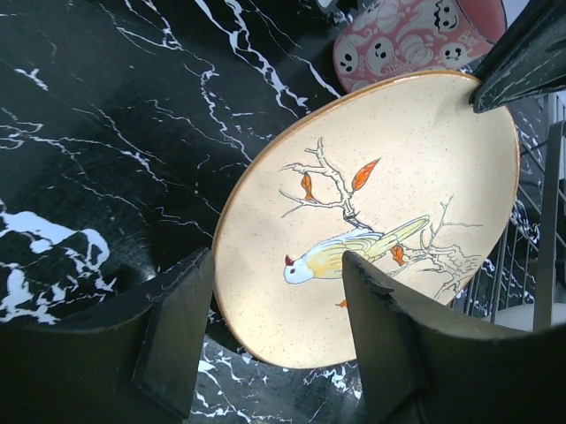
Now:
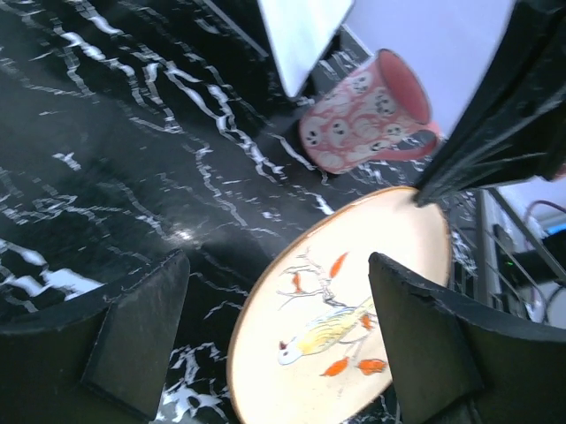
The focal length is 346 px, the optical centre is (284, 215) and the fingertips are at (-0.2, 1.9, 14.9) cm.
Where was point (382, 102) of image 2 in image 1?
[441, 11]
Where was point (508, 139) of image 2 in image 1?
out of view
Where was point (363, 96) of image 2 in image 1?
[416, 4]
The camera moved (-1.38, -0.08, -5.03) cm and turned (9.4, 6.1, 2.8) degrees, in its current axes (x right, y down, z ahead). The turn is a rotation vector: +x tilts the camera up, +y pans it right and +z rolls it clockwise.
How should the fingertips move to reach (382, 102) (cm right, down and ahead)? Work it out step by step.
Match in image 1: (441, 11)
Lens distortion: small, but the shift is too small to rely on once the turn is undone
Depth by eye ≈ 31.6 cm
Right of the camera = (x - centre x) × depth / focal length = (382 - 284) × 31.6 / 346 = 9.0 cm
Down from the camera = (y - centre y) × depth / focal length = (102 - 215) × 31.6 / 346 = -10.3 cm
Offset = (right, down, depth) - fingertips = (9.0, -10.3, 31.6) - (-0.2, 1.9, 14.9) = (9.2, -12.2, 16.7) cm
Between the fingers? no
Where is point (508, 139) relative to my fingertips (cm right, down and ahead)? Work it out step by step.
Match in image 1: out of view, so can't triangulate
Depth by eye ≈ 20.4 cm
Right of the camera ≈ 13.4 cm
Down from the camera ≈ -4.6 cm
Offset = (right, down, depth) - fingertips = (13.4, -4.6, 20.4) - (-0.2, 1.9, 14.9) = (13.6, -6.5, 5.5) cm
Between the fingers? no
